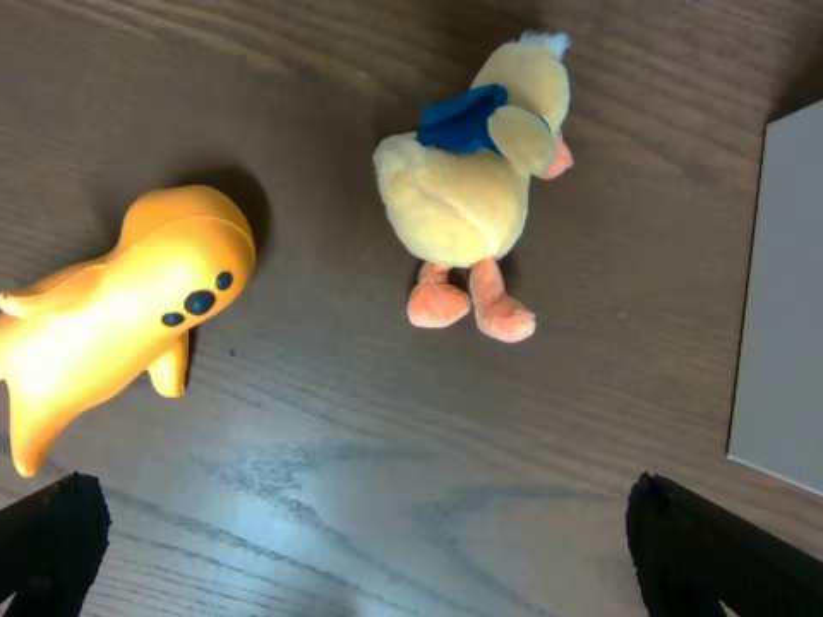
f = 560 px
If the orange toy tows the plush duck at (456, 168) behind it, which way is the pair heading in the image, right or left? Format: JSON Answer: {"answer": "left"}
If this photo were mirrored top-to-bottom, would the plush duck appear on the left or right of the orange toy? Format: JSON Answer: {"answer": "right"}
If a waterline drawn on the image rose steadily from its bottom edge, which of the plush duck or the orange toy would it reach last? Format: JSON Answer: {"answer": "the plush duck"}
